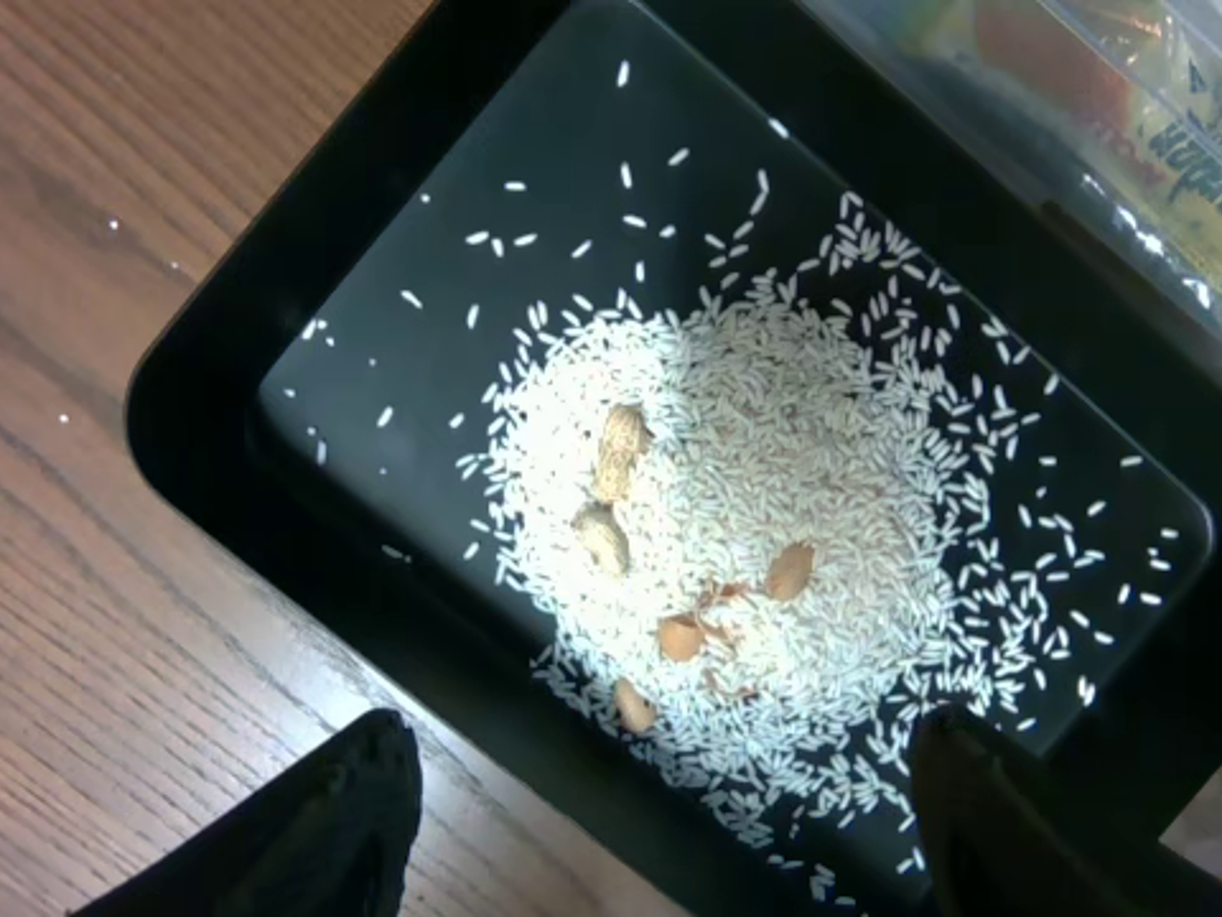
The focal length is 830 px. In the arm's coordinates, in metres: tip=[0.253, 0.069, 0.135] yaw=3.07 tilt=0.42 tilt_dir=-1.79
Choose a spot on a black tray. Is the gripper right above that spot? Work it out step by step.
Black tray: pixel (230, 441)
Going straight down, the gripper lands at: (620, 557)
Offset right in the picture ≈ -0.109 m
Offset up in the picture ≈ 0.032 m
Picture right, in the arm's axes = (cos(yaw), sin(yaw)) = (cos(3.07), sin(3.07)) = (-0.997, 0.072)
Picture up, in the arm's axes = (-sin(yaw), cos(yaw)) = (-0.072, -0.997)
Move = offset right · picture right + offset up · picture up = -0.109 · (-0.997, 0.072) + 0.032 · (-0.072, -0.997) = (0.106, -0.040) m
New position = tip + move = (0.253, 0.069) + (0.106, -0.040) = (0.359, 0.029) m
Distance to move = √(0.106² + (-0.040)²) = 0.113 m
Lined up (within 0.02 m)? 0.113 ≥ 0.02, so no
